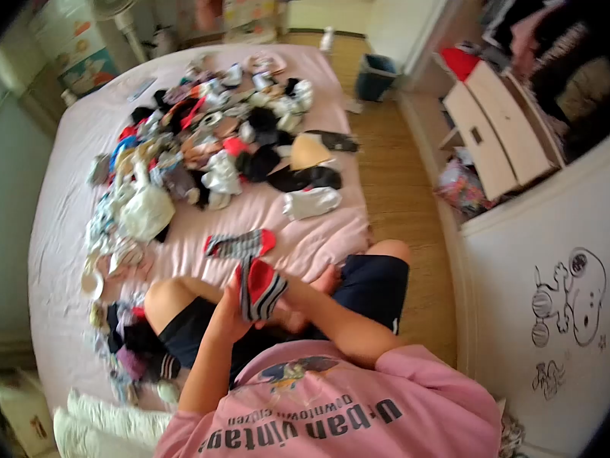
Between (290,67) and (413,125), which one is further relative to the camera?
(413,125)

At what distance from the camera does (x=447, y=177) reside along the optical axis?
3.014ft

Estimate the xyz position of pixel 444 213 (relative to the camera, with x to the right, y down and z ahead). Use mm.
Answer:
(689, -82, 1011)

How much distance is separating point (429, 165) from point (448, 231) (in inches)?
14.73

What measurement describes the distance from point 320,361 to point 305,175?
50.1 cm

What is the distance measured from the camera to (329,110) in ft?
2.49

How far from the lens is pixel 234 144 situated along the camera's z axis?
63.2cm

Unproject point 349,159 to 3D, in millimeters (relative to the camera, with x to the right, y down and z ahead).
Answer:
(145, -226, 736)

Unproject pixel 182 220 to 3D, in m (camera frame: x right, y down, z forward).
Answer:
(-0.360, -0.026, 0.623)

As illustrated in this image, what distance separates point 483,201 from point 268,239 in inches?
37.87

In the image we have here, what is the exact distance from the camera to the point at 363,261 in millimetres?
620

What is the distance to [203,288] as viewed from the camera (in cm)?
47.3

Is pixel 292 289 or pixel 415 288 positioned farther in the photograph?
pixel 415 288

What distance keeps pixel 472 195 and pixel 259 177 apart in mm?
929

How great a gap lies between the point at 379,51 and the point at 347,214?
5.424 ft

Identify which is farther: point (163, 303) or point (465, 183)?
point (465, 183)

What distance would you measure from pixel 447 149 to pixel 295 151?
945 millimetres

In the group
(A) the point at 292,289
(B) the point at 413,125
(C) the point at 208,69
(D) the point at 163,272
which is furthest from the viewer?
(B) the point at 413,125

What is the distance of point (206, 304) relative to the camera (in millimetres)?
463

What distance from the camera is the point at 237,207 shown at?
0.65 m

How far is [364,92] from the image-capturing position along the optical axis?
1.23m

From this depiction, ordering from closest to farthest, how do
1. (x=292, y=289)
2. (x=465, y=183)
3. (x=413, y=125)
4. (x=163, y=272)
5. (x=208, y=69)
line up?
(x=292, y=289), (x=163, y=272), (x=208, y=69), (x=465, y=183), (x=413, y=125)

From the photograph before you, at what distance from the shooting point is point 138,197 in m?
0.54
